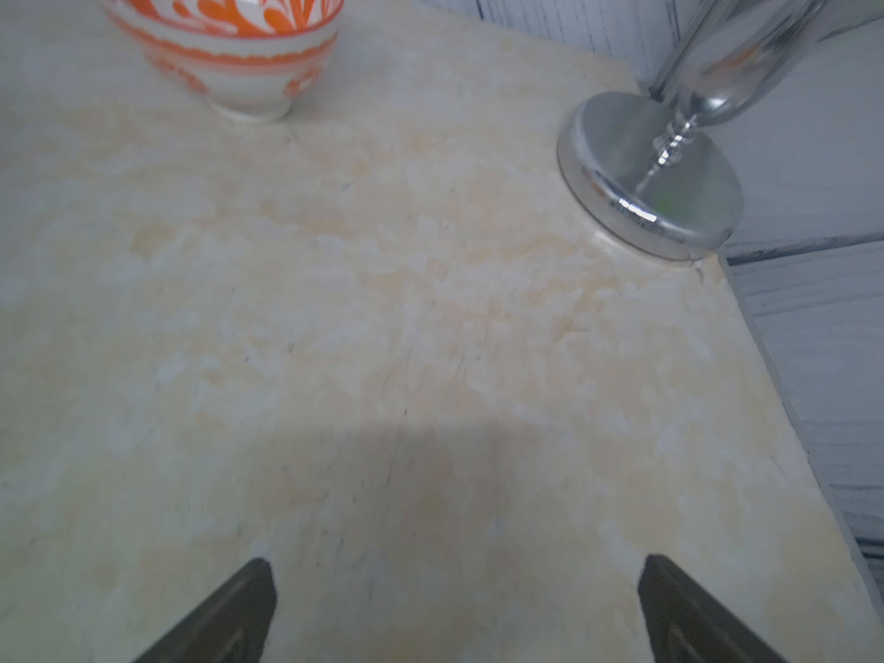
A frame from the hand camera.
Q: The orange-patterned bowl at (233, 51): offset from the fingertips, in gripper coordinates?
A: You'd move 3.9 inches left, 4.8 inches up and 5.1 inches forward.
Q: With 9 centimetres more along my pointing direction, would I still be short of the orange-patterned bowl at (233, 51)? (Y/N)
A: Y
